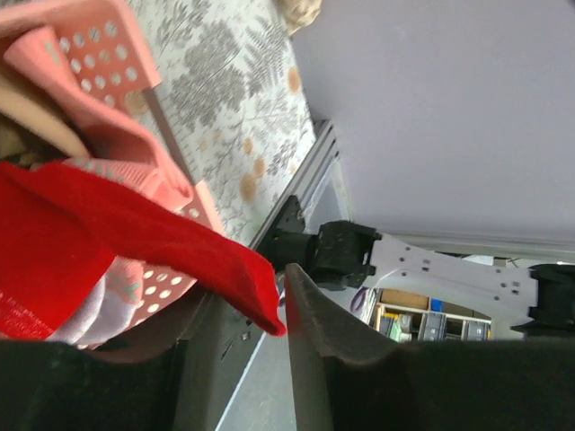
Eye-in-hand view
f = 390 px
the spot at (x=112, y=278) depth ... 24.5 cm
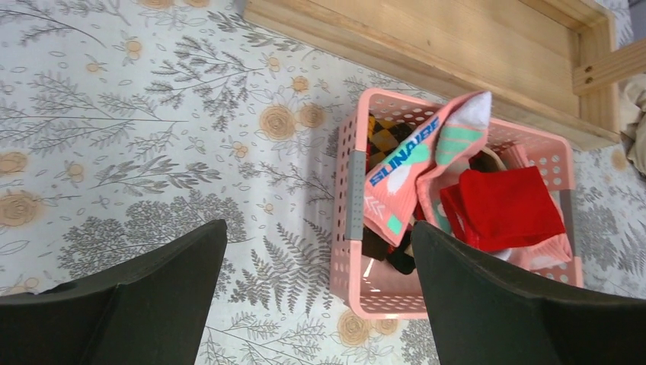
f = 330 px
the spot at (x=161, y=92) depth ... 32.0 cm
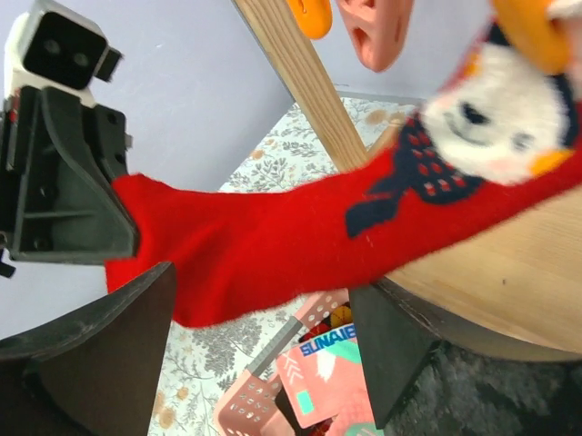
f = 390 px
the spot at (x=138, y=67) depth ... 70.9 cm
